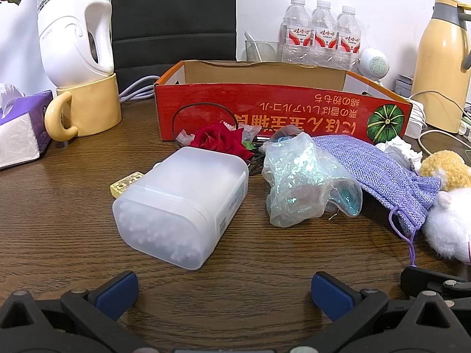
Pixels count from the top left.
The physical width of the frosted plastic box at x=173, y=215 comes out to 6 centimetres.
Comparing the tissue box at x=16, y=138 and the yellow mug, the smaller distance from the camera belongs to the tissue box.
